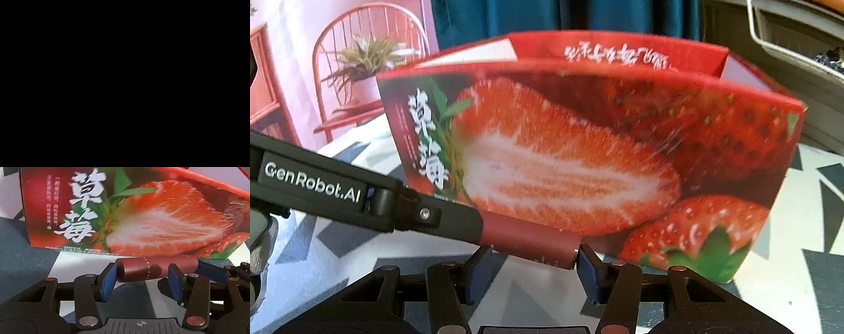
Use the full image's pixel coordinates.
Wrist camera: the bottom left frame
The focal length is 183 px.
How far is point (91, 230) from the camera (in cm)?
17.9
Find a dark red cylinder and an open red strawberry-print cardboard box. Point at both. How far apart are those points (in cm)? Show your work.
Dark red cylinder: at (142, 271), depth: about 15.4 cm
Open red strawberry-print cardboard box: at (145, 196), depth: about 15.8 cm
Gap across the image: about 6.5 cm
Depth gap = 15.8 - 15.4 = 0.4 cm
Total distance = sqrt(gap across the image^2 + depth gap^2) = sqrt(6.5^2 + 0.4^2) = 6.5 cm
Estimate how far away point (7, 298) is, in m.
0.134
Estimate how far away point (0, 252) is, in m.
0.162
